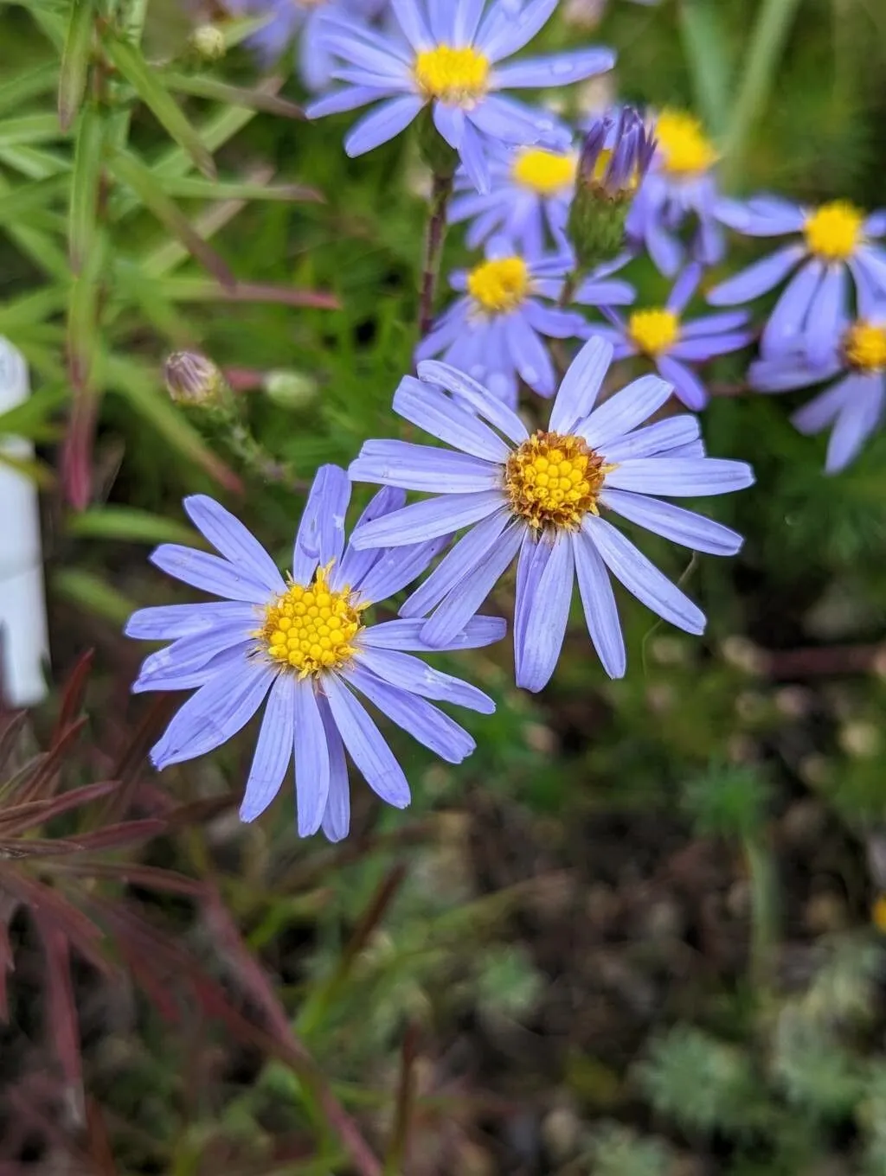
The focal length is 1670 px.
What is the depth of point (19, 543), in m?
0.21
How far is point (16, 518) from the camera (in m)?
0.20
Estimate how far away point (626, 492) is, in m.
0.16
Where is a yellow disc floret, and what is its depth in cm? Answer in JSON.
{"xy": [311, 627], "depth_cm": 15.9}
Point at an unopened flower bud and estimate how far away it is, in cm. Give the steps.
Location: (607, 185)
Endpoints: (586, 270), (628, 106)
Span in the image = √((628 − 586)² + (270 − 106)²) = 169 px
Actual span ≈ 1.8 cm
Depth = focal length × actual span ÷ span in the image = 1670 × 1.8 ÷ 169 = 17.8 cm
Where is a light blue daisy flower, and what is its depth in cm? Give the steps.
Location: (548, 505)
Endpoints: (349, 473), (738, 536)
Span in the image = √((738 − 349)² + (536 − 473)²) = 394 px
Actual span ≈ 3.7 cm
Depth = focal length × actual span ÷ span in the image = 1670 × 3.7 ÷ 394 = 15.7 cm
